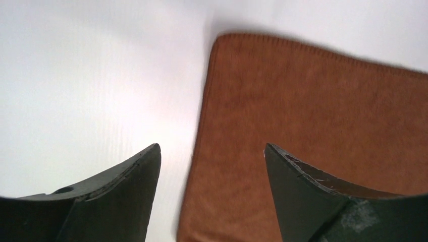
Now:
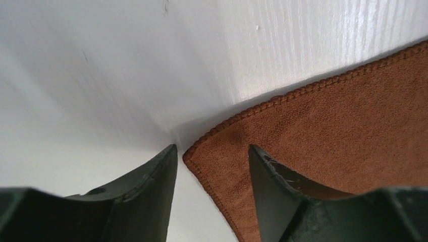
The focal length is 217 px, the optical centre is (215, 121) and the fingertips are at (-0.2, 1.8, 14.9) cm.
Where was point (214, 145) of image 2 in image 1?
[237, 51]
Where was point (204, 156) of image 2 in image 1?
[224, 55]
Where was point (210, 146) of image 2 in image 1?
[233, 49]
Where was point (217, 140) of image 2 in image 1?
[242, 47]
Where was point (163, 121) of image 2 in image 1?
[218, 7]
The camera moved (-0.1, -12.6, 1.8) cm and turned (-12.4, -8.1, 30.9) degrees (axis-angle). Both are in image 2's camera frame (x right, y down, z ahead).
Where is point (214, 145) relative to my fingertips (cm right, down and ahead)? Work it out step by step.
Match in image 1: (237, 51)
Lens distortion: small
With the camera's turn undone = (237, 51) rotated by (12.4, 8.1, -30.9) degrees = (214, -15)
Shift in y = -15 - 145 = -160 px
Pixels from centre = -15 - 121 = -136 px
Depth = (focal length * move down - pixels from centre * move ahead) / shift = (217 * (-12.6) - (-136) * 1.8) / (-160) = (-2734.2 - (-244.8)) / (-160) = -2489.4 / (-160) = 15.6 cm
Right of the camera = (x - centre x) * depth / focal length = (214 - 215) * 15.6 / 217 = -0.1 cm
Down from the camera = (y - centre y) * depth / focal length = (145 - 121) * 15.6 / 217 = 1.7 cm
From the fingertips = (right, down, depth) - fingertips = (-0.1, 1.7, 15.6) - (-0.2, 1.8, 14.9) = (0.1, -0.1, 0.7) cm
Between the fingers? yes
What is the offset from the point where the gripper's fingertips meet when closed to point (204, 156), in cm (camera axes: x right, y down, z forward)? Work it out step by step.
Match in image 1: (224, 55)
Lens distortion: small
With the camera's turn undone = (224, 55) rotated by (12.4, 8.1, -30.9) degrees = (204, -2)
Shift in y = -2 - 156 = -158 px
Pixels from centre = -2 - 121 = -123 px
Depth = (focal length * move down - pixels from centre * move ahead) / shift = (217 * (-12.6) - (-123) * 1.8) / (-158) = (-2734.2 - (-221.4)) / (-158) = -2512.8 / (-158) = 15.9 cm
Right of the camera = (x - centre x) * depth / focal length = (204 - 215) * 15.9 / 217 = -0.8 cm
Down from the camera = (y - centre y) * depth / focal length = (156 - 121) * 15.9 / 217 = 2.6 cm
From the fingertips = (right, down, depth) - fingertips = (-0.8, 2.6, 15.9) - (-0.2, 1.8, 14.9) = (-0.6, 0.8, 1.0) cm
Between the fingers? maybe
